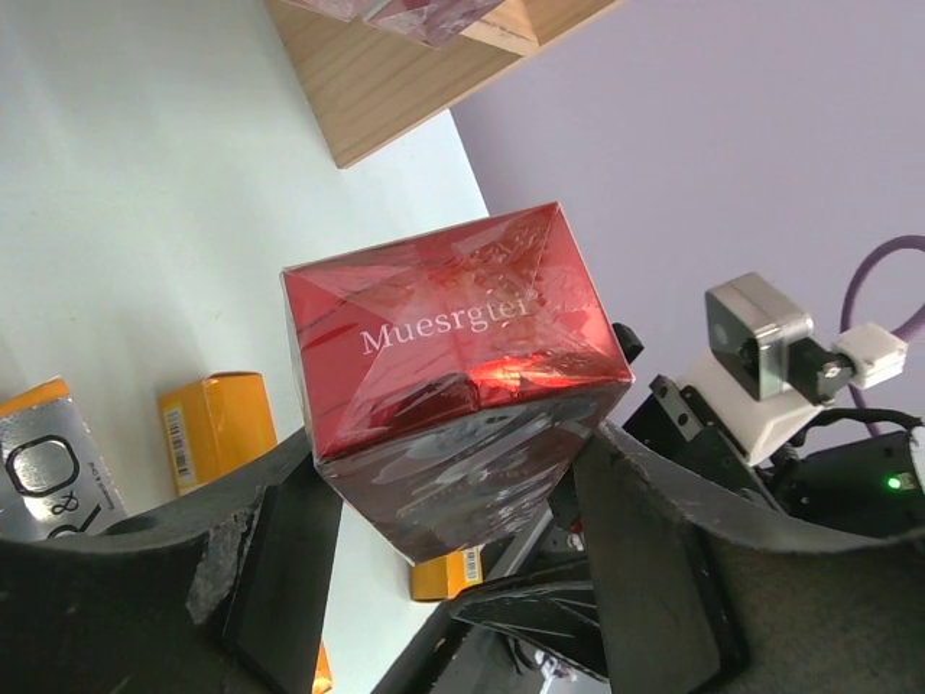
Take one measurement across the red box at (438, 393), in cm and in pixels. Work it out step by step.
Actual span ≈ 5.4 cm
Opposite edges: (309, 427), (618, 347)
Apparent span = √((618 − 309)² + (427 − 347)²) = 319 px
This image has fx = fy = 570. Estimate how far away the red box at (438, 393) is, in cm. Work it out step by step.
Depth = focal length × actual span ÷ apparent span = 570 × 5.4 ÷ 319 = 9.6 cm
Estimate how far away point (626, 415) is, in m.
0.852
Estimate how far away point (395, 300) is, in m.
0.100
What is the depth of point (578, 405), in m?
0.103
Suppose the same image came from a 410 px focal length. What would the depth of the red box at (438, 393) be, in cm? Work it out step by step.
Depth = focal length × actual span ÷ apparent span = 410 × 5.4 ÷ 319 = 6.9 cm
